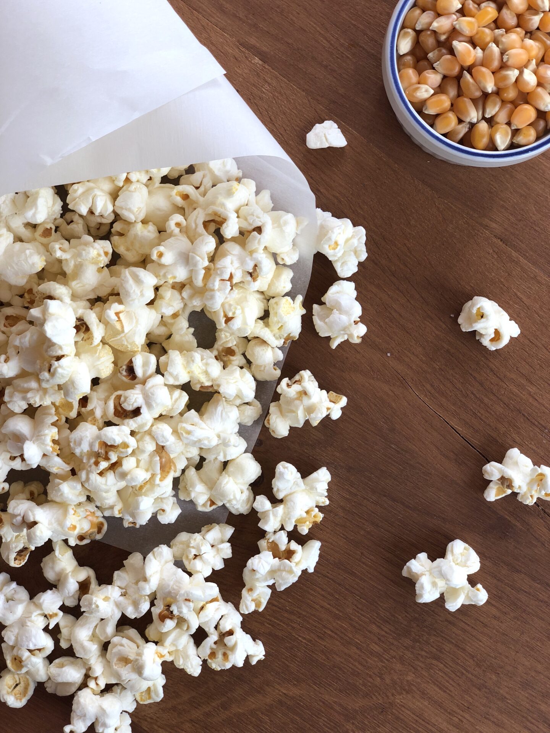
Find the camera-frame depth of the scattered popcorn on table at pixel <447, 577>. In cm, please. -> 30.9 cm
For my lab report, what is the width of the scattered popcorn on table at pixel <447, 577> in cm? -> 2.8 cm
